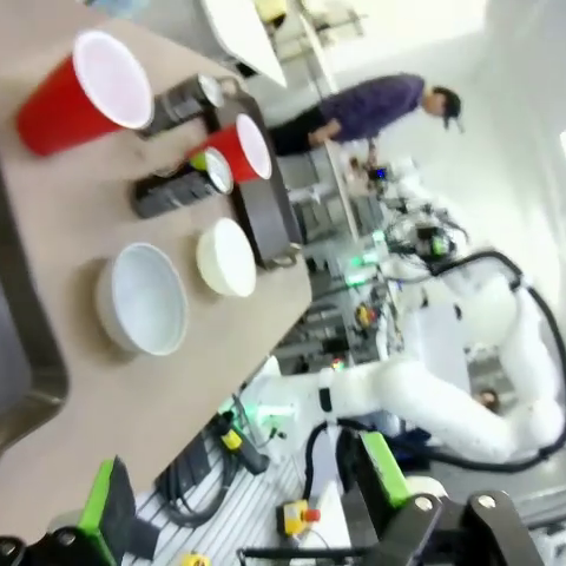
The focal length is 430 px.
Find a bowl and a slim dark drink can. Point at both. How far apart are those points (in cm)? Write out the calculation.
Bowl: pixel (140, 300), depth ≈ 45.8 cm
Slim dark drink can: pixel (204, 177), depth ≈ 44.9 cm
Gap across the image ≈ 14.9 cm
Depth gap = 45.8 - 44.9 = 0.9 cm
Straight-line distance = √(gap across the image² + depth gap²) = √(14.9² + 0.9²) = 14.9 cm
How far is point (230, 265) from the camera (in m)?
0.591
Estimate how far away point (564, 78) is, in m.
2.218
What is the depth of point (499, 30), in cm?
271.3
